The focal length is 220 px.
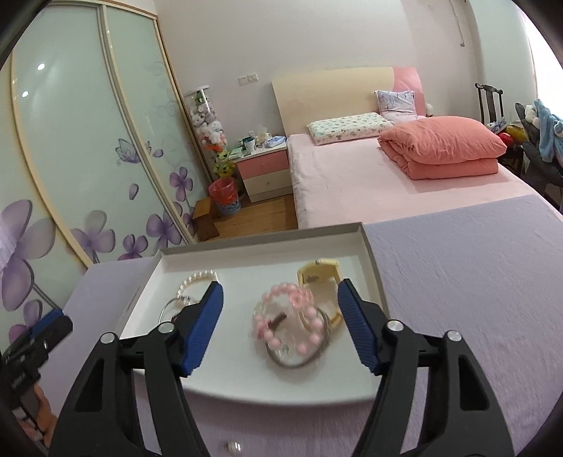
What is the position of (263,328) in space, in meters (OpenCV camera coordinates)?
(-0.017, 0.098, 0.195)

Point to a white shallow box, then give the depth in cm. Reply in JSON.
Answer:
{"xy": [369, 246], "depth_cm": 23.0}

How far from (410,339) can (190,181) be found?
196.8 cm

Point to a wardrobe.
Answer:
(87, 158)

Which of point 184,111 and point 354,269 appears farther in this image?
point 184,111

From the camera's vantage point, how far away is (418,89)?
1485 mm

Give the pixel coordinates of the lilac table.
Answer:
(475, 281)

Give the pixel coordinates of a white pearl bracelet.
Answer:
(197, 280)

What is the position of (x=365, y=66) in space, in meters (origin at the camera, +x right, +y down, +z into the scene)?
(0.791, -1.514, 1.496)

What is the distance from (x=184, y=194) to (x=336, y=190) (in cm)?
124.5

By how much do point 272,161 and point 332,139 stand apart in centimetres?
53.2

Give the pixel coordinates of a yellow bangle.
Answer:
(318, 278)

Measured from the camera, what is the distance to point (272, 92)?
1.705m

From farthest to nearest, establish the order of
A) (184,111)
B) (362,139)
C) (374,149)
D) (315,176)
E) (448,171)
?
(184,111) → (362,139) → (374,149) → (315,176) → (448,171)

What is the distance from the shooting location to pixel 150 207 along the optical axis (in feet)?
4.056

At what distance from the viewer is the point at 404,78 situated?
1.463 m

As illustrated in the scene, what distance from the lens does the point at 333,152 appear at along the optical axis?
136.7 centimetres

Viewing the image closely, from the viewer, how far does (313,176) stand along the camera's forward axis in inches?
45.30

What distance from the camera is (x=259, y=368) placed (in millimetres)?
176

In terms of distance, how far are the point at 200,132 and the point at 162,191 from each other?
28.74 inches

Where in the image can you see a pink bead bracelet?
(282, 316)

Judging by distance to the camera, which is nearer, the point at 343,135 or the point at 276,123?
the point at 343,135

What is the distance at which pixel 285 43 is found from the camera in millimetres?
1412
